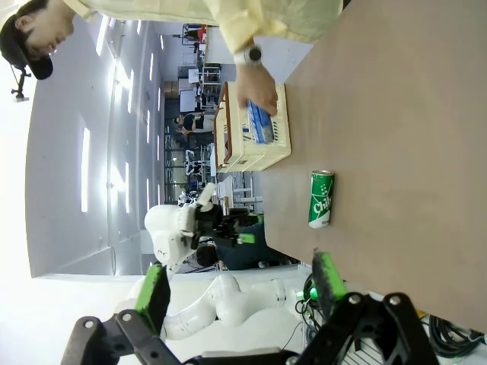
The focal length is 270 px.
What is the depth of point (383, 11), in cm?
37.7
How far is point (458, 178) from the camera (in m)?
0.29
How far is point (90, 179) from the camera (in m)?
3.05
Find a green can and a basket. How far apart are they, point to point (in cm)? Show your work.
Green can: pixel (322, 200), depth ≈ 61.8 cm
Basket: pixel (259, 151), depth ≈ 85.3 cm
Offset across the image ≈ 19.4 cm
Depth offset = 85.3 − 61.8 = 23.5 cm
Total distance = √(offset across the image² + depth offset²) = √(19.4² + 23.5²) = 30.5 cm
